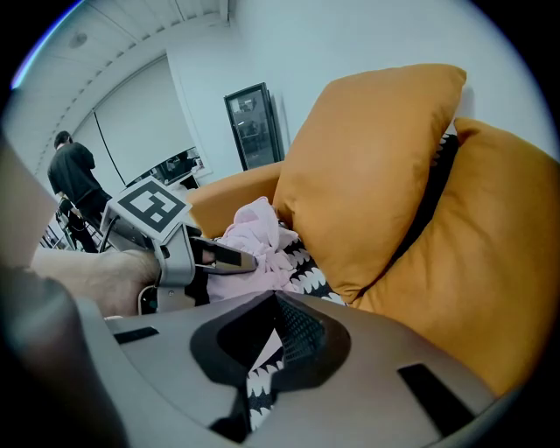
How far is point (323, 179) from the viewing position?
0.224 m

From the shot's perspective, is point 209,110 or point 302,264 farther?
point 209,110

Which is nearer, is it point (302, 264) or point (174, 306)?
point (174, 306)

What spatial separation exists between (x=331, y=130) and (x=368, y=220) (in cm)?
19.1

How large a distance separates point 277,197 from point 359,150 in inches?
9.53

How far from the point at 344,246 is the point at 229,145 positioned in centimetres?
226.3

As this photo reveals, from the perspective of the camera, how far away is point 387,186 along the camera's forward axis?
0.140 metres

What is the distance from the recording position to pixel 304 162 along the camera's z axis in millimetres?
268

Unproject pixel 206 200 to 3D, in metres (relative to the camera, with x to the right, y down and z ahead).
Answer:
(-0.238, -0.078, 0.394)

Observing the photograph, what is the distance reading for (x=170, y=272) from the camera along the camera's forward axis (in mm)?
89

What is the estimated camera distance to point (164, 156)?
1.661 meters

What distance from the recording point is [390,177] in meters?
0.135

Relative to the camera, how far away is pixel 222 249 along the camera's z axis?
158 millimetres

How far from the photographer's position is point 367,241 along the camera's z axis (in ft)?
0.556

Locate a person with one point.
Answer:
(75, 174)

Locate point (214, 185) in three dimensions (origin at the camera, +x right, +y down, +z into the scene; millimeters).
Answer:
(-212, -128, 400)

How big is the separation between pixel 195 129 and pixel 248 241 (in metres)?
2.352
